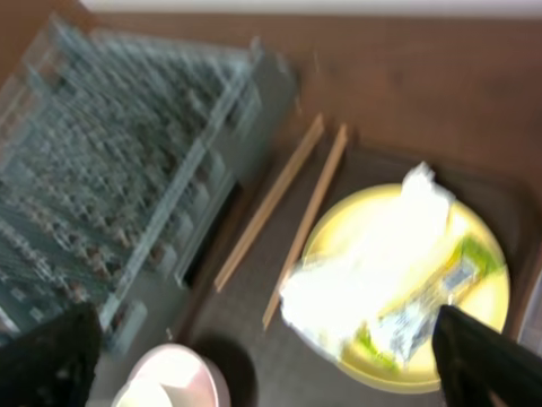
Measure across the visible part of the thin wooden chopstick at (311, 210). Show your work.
Real span ≈ 24.3 cm
Edges: (263, 326), (346, 129)
Span in the image = √((346 - 263)² + (326 - 129)²) = 214 px
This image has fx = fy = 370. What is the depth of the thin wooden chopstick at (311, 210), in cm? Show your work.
Distance from the camera = focal length × real span / span in the image = 370 × 24.3 / 214 = 42.0 cm
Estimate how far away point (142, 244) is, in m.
0.389
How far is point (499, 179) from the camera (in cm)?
35.4
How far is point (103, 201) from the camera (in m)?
0.571
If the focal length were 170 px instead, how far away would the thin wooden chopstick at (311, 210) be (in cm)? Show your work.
Distance from the camera = focal length × real span / span in the image = 170 × 24.3 / 214 = 19.3 cm
